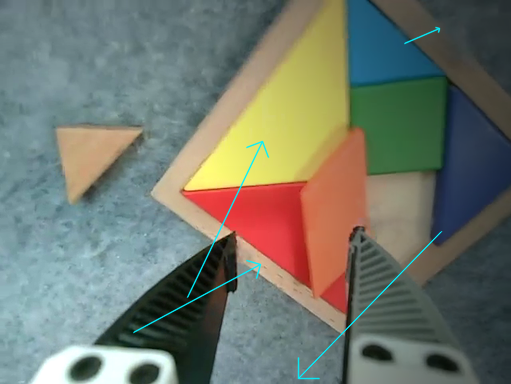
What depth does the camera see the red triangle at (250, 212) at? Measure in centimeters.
The distance between the lens and the red triangle at (250, 212) is 15.3 centimeters.
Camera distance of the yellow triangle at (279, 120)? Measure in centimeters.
The yellow triangle at (279, 120) sits 13.8 centimeters from the camera.
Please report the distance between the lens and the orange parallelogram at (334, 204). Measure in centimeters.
The orange parallelogram at (334, 204) lies at roughly 14.6 centimeters from the camera.
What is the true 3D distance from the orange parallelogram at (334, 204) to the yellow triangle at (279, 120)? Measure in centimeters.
The direct distance between the orange parallelogram at (334, 204) and the yellow triangle at (279, 120) works out to 4.1 centimeters.
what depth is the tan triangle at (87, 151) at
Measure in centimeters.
Measured from the camera, the tan triangle at (87, 151) is 14.7 centimeters away.
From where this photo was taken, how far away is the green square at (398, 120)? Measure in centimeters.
From the viewpoint of this photo, the green square at (398, 120) is 13.6 centimeters away.
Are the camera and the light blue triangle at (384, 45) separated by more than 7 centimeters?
yes
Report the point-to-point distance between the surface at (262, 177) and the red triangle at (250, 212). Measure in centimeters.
A straight line from the surface at (262, 177) to the red triangle at (250, 212) would be 1.6 centimeters long.
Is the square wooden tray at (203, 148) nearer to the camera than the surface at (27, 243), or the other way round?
Measured from the camera, the closer of the surface at (27, 243) and the square wooden tray at (203, 148) is the square wooden tray at (203, 148).
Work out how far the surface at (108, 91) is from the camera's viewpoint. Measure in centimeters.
The estimated depth of the surface at (108, 91) from the camera is 14.6 centimeters.
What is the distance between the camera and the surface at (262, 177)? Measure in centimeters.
Along the camera's viewing axis, the surface at (262, 177) is 14.8 centimeters out.
